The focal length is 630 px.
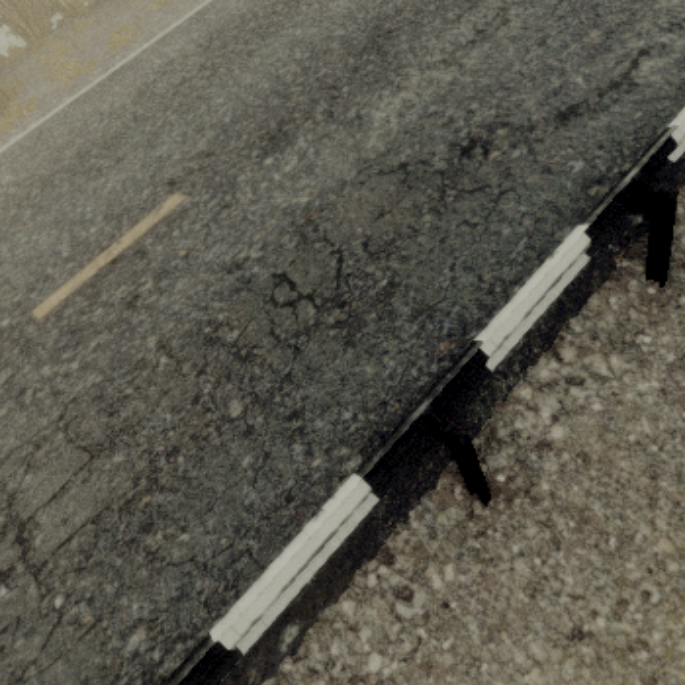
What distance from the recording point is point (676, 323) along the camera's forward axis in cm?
414

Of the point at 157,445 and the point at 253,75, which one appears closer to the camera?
the point at 157,445

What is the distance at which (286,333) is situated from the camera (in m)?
4.90

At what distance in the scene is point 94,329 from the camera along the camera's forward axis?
219 inches

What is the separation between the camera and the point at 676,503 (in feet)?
11.6

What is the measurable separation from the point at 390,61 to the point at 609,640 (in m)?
5.68

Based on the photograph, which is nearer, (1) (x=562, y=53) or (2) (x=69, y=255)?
(1) (x=562, y=53)

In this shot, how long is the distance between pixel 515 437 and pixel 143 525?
255 cm

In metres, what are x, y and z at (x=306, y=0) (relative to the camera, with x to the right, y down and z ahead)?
(-0.46, -4.47, 8.00)

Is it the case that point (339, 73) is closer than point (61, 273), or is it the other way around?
point (61, 273)

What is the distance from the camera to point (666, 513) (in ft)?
11.6

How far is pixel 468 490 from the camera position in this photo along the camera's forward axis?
3.89 m

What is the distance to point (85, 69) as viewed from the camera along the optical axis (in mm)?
9329

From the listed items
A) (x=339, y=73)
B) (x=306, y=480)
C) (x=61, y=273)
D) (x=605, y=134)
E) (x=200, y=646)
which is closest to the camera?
(x=200, y=646)

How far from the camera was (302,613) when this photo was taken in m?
3.81

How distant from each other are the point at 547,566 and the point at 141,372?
10.9 ft

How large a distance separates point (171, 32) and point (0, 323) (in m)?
5.20

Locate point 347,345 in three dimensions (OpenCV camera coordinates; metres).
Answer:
(0.05, 0.01, 4.67)

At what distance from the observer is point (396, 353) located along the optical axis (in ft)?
14.8

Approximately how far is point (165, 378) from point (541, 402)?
2.84 m

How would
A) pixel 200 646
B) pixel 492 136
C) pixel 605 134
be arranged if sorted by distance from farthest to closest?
pixel 492 136, pixel 605 134, pixel 200 646

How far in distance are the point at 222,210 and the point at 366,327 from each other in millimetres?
2158

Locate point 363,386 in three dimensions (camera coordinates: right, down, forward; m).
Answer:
(0.16, 0.30, 4.45)
